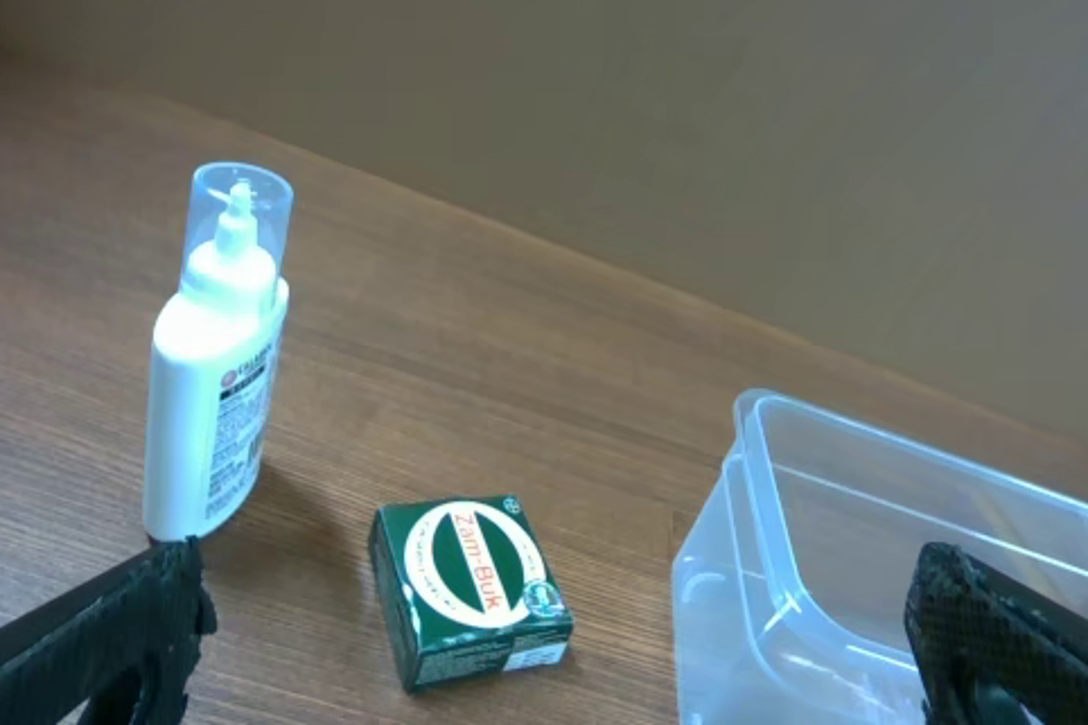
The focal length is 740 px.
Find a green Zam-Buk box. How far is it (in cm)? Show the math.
Pixel: (477, 615)
Endpoints: (455, 500), (488, 671)
Apparent size = √((488 − 455)² + (671 − 500)²) = 174 px
Actual size ≈ 6.5 cm
Distance = focal length × actual size / apparent size = 740 × 6.5 / 174 = 27.6 cm
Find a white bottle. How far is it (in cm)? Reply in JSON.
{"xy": [222, 319], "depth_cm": 23.0}
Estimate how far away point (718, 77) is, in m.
0.552
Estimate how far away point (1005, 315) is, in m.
0.614
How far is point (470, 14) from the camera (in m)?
0.549
